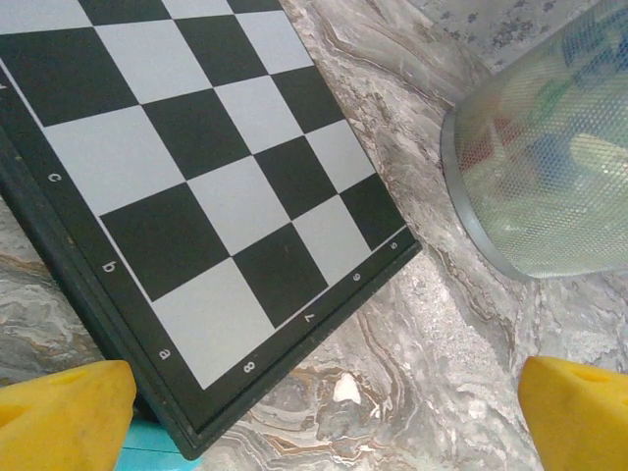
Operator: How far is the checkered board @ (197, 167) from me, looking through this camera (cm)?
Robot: approx. 17.9 centimetres
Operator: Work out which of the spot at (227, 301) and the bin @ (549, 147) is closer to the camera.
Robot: the spot at (227, 301)
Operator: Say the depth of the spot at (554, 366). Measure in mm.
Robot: approx. 80 millimetres
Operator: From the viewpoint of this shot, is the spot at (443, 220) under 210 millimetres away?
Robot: no
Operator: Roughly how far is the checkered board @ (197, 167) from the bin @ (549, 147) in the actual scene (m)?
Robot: approx. 0.257 metres
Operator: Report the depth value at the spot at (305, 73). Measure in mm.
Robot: approx. 238 millimetres
